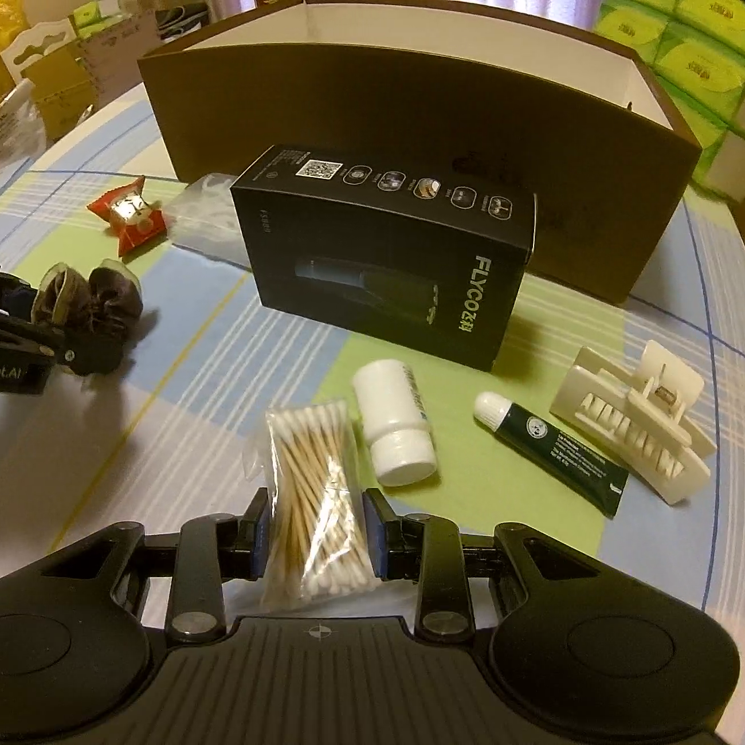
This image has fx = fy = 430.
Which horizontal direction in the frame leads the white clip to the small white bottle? left
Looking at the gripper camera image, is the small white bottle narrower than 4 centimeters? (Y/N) Y
